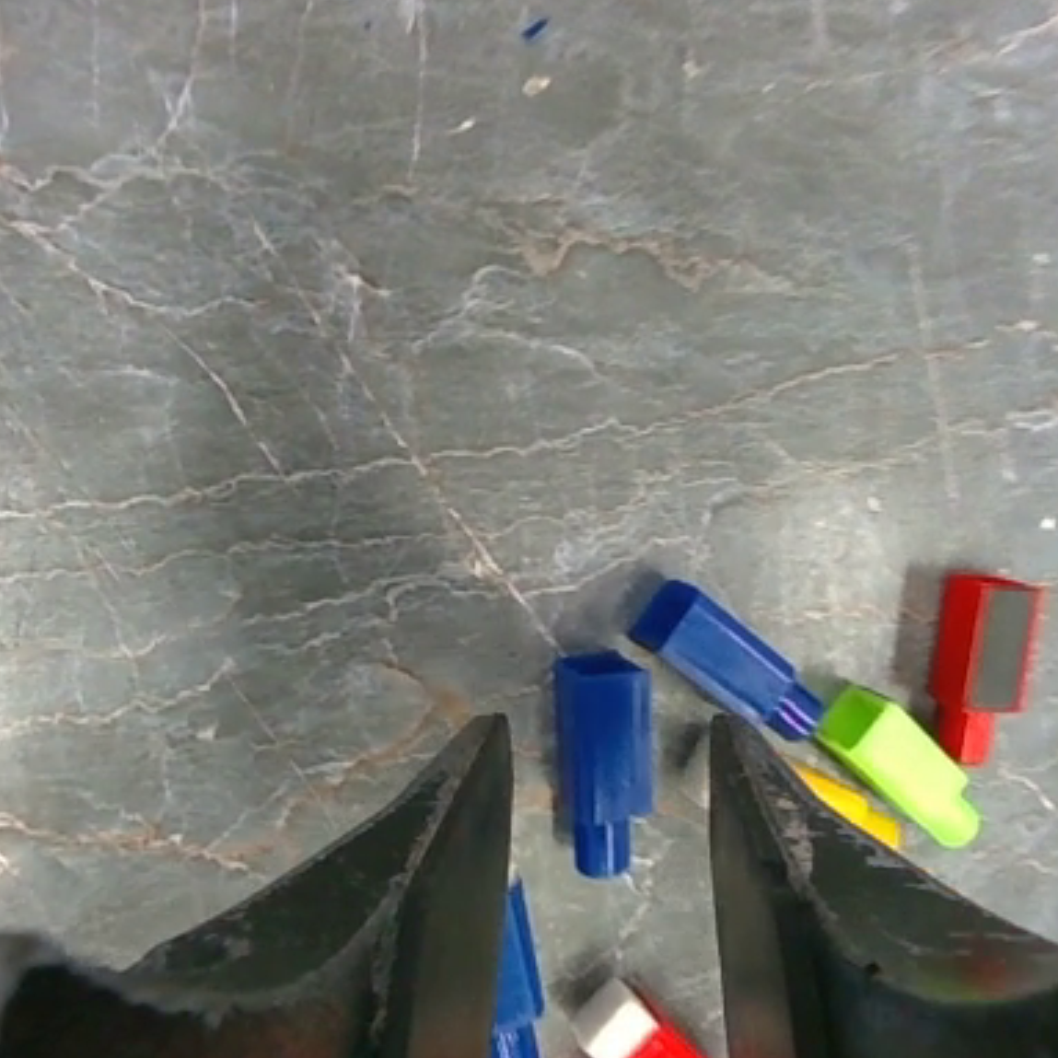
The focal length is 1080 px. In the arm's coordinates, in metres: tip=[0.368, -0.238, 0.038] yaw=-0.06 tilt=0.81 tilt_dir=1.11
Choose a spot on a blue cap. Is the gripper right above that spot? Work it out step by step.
Blue cap: at (683, 628)
Going straight down, the gripper lands at: (581, 722)
Gap right in the image: about 0.015 m
Gap up in the image: about 0.013 m
Image right, in the arm's axes = (cos(yaw), sin(yaw)) = (cos(-0.06), sin(-0.06)) = (0.998, -0.060)
Image up, in the arm's axes = (-sin(yaw), cos(yaw)) = (0.060, 0.998)
Move = gap right * image right + gap up * image up = 0.015 * (0.998, -0.060) + 0.013 * (0.060, 0.998) = (0.016, 0.012) m
Target = tip + move = (0.368, -0.238) + (0.016, 0.012) = (0.384, -0.226) m
Length of the move = sqrt(0.016^2 + 0.012^2) = 0.02000 m
Lined up (within 0.02 m)? 0.02000 >= 0.02, so no
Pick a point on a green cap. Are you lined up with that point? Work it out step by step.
Green cap: at (868, 733)
Going straight down, the gripper lands at: (581, 722)
Gap right in the image: about 0.050 m
Gap up in the image: about -0.007 m
Image right, in the arm's axes = (cos(yaw), sin(yaw)) = (cos(-0.06), sin(-0.06)) = (0.998, -0.060)
Image up, in the arm's axes = (-sin(yaw), cos(yaw)) = (0.060, 0.998)
Move = gap right * image right + gap up * image up = 0.050 * (0.998, -0.060) + (-0.007) * (0.060, 0.998) = (0.049, -0.010) m
Target = tip + move = (0.368, -0.238) + (0.049, -0.010) = (0.417, -0.248) m
Length of the move = sqrt(0.049^2 + (-0.010)^2) = 0.050 m
Lined up (within 0.02 m)? 0.050 >= 0.02, so no
